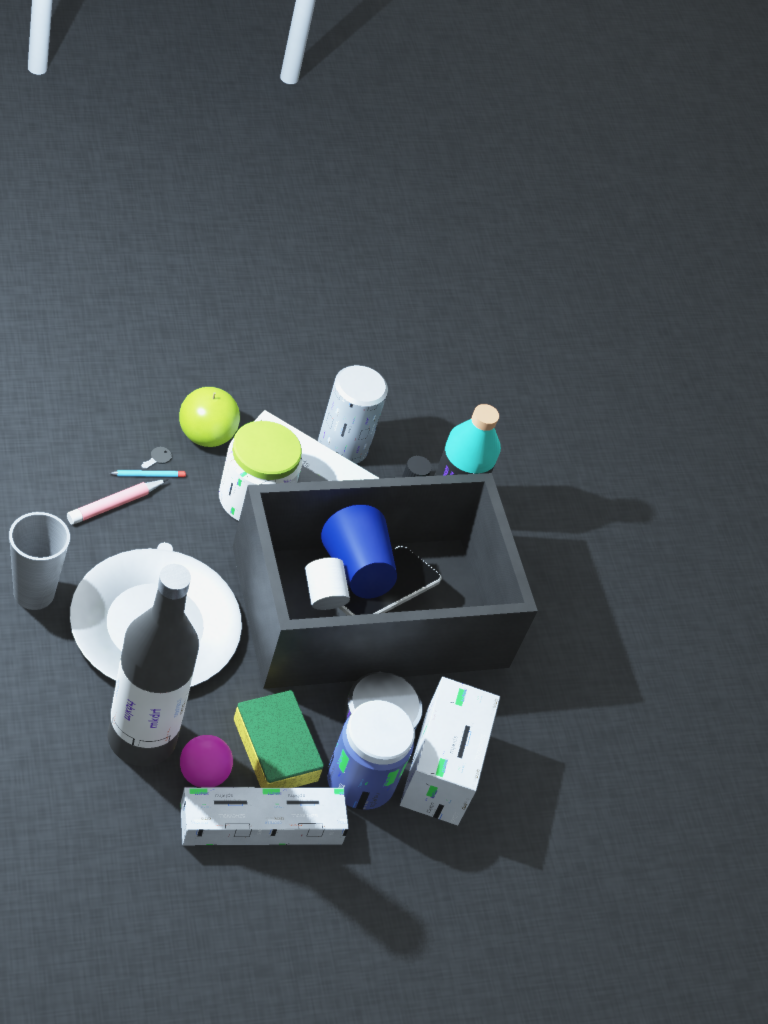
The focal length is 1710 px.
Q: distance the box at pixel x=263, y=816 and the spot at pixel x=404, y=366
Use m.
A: 0.73 m.
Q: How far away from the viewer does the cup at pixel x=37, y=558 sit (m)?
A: 1.85 m.
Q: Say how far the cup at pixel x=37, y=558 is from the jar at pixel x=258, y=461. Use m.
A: 0.30 m.
